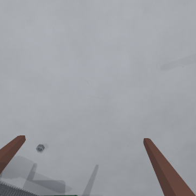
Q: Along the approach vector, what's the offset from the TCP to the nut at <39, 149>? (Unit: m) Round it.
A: about 0.08m
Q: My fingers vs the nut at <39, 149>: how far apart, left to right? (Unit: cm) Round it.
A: 8cm to the left
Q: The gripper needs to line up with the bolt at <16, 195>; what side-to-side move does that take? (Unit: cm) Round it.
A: 12cm to the left
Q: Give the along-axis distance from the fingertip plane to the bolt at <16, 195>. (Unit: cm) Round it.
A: about 6cm
